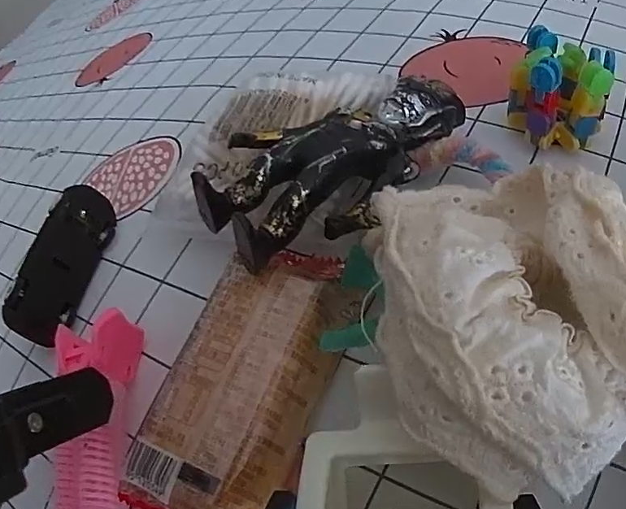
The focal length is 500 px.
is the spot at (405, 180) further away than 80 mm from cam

yes

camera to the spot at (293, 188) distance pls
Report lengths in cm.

15.2 cm

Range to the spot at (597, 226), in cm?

9.7 cm

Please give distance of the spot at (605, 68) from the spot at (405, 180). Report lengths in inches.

3.2 in

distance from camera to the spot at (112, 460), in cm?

15.2 cm

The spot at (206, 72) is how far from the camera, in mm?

296 mm

